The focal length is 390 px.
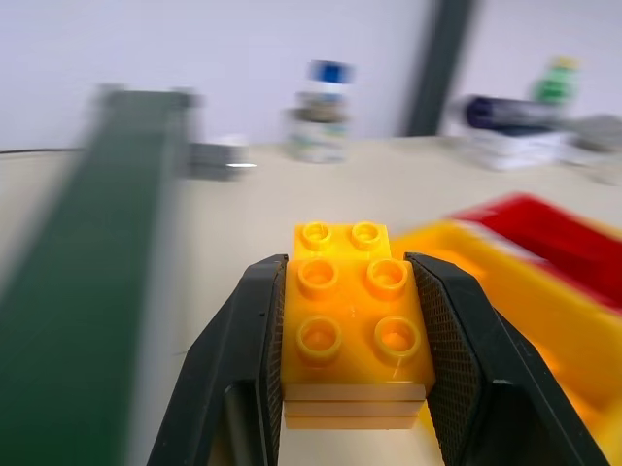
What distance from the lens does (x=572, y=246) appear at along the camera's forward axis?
0.33 metres

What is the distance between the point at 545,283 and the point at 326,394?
226 mm

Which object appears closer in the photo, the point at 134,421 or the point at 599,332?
the point at 134,421

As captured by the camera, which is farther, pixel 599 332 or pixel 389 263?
pixel 599 332

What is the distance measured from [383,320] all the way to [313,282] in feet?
0.07

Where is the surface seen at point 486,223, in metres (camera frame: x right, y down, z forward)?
(0.149, -0.010, 0.332)

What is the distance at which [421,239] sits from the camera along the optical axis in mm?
285

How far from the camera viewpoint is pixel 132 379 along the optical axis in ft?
0.47

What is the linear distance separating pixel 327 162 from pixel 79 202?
379 millimetres

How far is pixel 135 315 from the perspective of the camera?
17.1cm

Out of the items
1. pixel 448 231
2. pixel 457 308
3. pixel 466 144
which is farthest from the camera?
pixel 466 144

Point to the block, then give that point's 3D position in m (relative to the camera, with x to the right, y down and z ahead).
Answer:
(352, 325), at (0.009, 0.020, 0.083)

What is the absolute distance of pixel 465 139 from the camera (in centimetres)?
67.0

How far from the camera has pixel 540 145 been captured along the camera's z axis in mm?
658

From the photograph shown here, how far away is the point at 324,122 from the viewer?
0.55 m

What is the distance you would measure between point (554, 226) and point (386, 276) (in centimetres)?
32.3

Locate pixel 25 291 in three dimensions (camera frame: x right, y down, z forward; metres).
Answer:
(-0.132, 0.026, 0.176)

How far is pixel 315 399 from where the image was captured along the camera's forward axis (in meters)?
0.08
